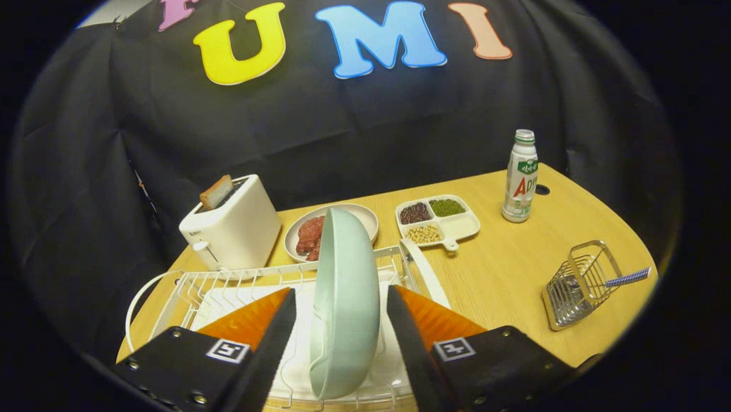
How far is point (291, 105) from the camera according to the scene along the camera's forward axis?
58.9 centimetres

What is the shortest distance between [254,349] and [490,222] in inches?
17.96

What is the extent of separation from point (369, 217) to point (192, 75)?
78.1 centimetres

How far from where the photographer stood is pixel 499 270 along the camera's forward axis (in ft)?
0.99

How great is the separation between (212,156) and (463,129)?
0.83 metres

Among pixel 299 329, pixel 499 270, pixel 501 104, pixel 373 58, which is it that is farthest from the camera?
pixel 501 104

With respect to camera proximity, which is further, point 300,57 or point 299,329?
point 300,57

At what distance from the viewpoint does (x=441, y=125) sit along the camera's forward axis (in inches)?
25.74

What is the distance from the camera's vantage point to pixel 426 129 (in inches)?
25.86

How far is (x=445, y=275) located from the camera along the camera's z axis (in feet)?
1.06

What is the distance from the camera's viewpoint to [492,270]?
12.03 inches

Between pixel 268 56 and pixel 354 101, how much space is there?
0.32 metres

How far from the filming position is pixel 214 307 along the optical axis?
0.30 metres

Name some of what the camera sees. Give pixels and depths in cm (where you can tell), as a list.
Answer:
- toaster [233, 226]: 33.8 cm
- wire basket [575, 286]
- spoon [620, 280]

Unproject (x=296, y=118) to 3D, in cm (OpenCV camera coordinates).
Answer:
(-19.9, -29.4, 61.0)

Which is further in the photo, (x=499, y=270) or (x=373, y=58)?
(x=373, y=58)

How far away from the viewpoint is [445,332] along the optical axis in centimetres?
8.8

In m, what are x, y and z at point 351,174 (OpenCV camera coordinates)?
(-0.043, -0.113, 0.708)
